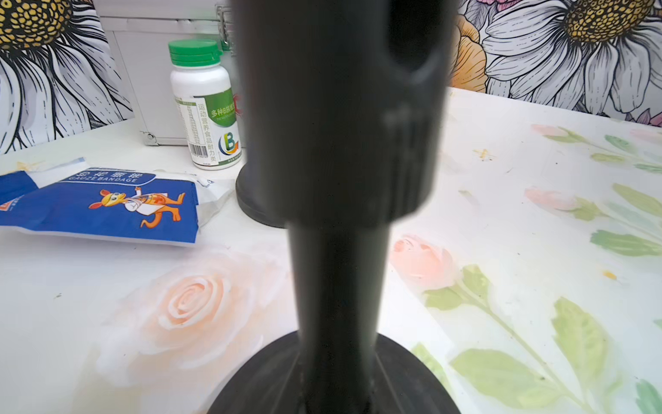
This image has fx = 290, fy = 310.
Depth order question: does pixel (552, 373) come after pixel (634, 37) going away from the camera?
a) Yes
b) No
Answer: b) No
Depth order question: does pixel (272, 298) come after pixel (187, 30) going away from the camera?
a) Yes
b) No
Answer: b) No
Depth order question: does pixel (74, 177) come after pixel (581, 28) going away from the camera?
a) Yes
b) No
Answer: b) No
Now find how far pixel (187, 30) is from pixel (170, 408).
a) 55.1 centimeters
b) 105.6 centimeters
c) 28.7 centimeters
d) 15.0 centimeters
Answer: c) 28.7 centimeters
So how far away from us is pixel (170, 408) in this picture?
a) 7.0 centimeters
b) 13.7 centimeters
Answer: b) 13.7 centimeters
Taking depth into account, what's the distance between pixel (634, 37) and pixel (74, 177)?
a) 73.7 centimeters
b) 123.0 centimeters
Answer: a) 73.7 centimeters
